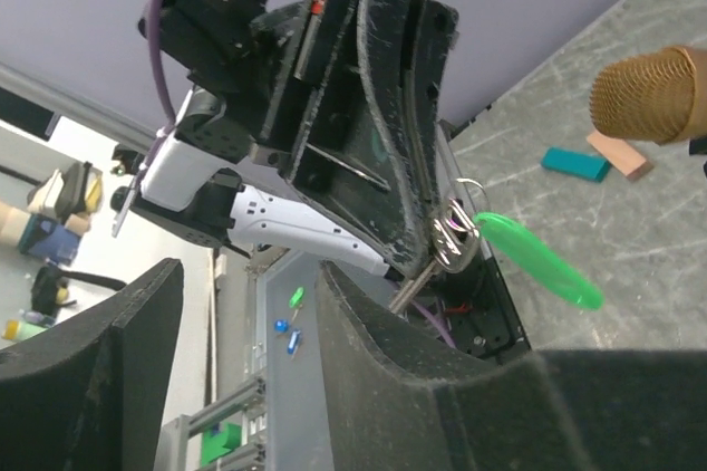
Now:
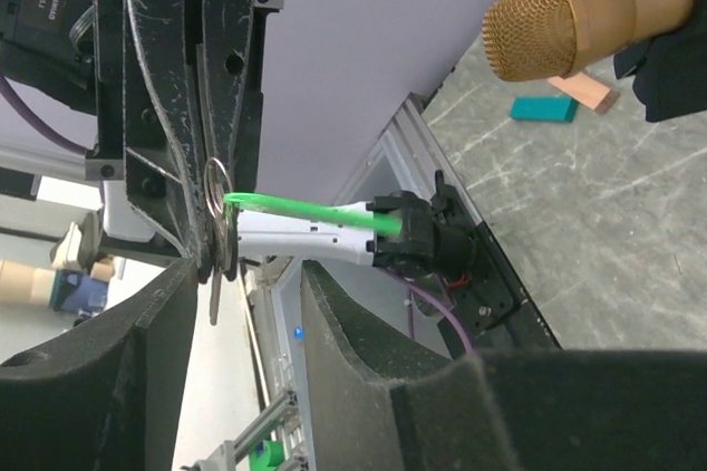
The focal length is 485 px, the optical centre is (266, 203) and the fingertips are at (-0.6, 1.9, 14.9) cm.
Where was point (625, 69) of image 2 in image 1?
[701, 148]
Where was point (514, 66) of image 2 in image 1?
[623, 124]
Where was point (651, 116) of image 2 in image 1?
out of view
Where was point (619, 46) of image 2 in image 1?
out of view
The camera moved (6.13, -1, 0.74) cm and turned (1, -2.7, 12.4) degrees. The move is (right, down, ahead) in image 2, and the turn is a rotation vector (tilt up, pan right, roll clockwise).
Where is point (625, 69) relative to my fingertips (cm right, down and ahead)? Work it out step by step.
In image 1: (701, 148)
Lens distortion: small
Without the rotation = (701, 148) rotated by (-1, 2.7, -12.4) degrees = (720, 56)
Parallax in x = 720 − 625 = 95 px
Pixels from centre = 720 − 266 = 454 px
Depth = (focal length × move right − pixels from centre × move ahead) ÷ parallax = (485 × 6.13 − 454 × 0.74) ÷ 95 = (2973.05 − 335.96) ÷ 95 = 2637.09 ÷ 95 = 27.8 cm
Right of the camera ≈ 20.9 cm
Down from the camera ≈ -7.7 cm
Offset = (right, down, depth) − fingertips = (20.9, -7.7, 27.8) − (-0.6, 1.9, 14.9) = (21.5, -9.6, 12.9) cm
Would the fingertips close on that exact spot? no
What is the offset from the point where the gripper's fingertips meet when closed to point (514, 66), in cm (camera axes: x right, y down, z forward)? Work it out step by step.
In image 1: (623, 124)
Lens distortion: small
Without the rotation = (623, 124) rotated by (-1, 2.7, -12.4) degrees = (632, 50)
Parallax in x = 632 − 514 = 118 px
Pixels from centre = 632 − 266 = 366 px
Depth = (focal length × move right − pixels from centre × move ahead) ÷ parallax = (485 × 6.13 − 366 × 0.74) ÷ 118 = (2973.05 − 270.84) ÷ 118 = 2702.21 ÷ 118 = 22.9 cm
Right of the camera = (x − centre x) × depth ÷ focal length = (514 − 266) × 22.9 ÷ 485 = 11.7 cm
Down from the camera = (y − centre y) × depth ÷ focal length = (66 − 203) × 22.9 ÷ 485 = -6.5 cm
Offset = (right, down, depth) − fingertips = (11.7, -6.5, 22.9) − (-0.6, 1.9, 14.9) = (12.3, -8.4, 8.0) cm
Would the fingertips close on that exact spot? no
